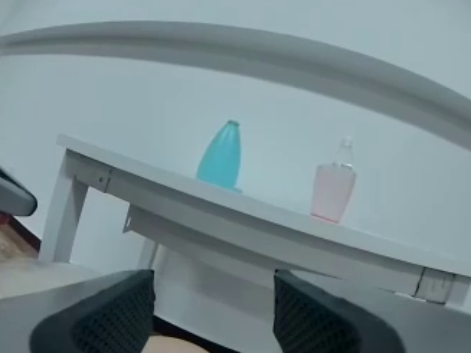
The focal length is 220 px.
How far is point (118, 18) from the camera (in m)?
1.083
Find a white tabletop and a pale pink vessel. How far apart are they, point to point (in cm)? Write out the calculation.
White tabletop: at (144, 173), depth ≈ 32.2 cm
Pale pink vessel: at (336, 188), depth ≈ 36.3 cm
Gap across the image ≈ 32.8 cm
Depth gap = 36.3 - 32.2 = 4.1 cm
Distance = sqrt(gap across the image^2 + depth gap^2) = sqrt(32.8^2 + 4.1^2) = 33.1 cm
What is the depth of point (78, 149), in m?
0.358
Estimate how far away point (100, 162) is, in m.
0.359
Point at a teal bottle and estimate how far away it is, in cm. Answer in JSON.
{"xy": [222, 154], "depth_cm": 41.7}
